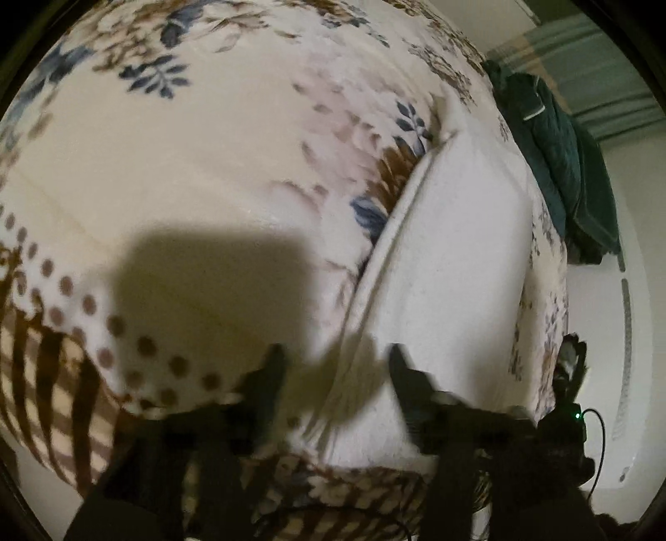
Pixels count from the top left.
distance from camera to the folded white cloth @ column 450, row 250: 20 cm
